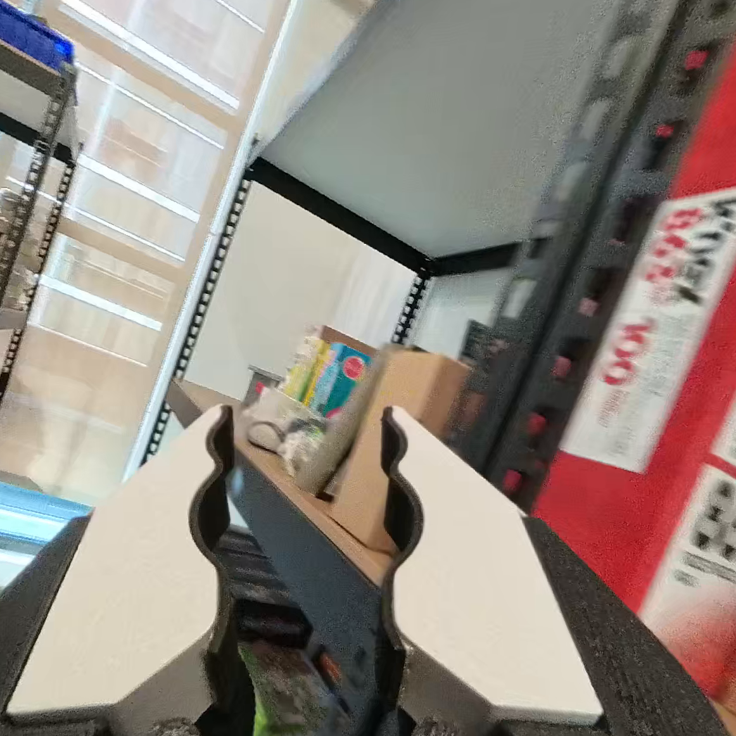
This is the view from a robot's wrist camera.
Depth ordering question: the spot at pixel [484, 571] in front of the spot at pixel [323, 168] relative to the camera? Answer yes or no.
Yes
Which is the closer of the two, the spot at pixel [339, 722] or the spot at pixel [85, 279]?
spot at pixel [339, 722]
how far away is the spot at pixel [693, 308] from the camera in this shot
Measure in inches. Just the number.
11.4
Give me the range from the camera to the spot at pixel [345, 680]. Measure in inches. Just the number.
10.4
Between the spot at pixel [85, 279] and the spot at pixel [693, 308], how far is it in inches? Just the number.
82.3
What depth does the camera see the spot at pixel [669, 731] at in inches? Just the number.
2.3
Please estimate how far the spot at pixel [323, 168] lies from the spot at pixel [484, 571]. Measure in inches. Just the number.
51.5
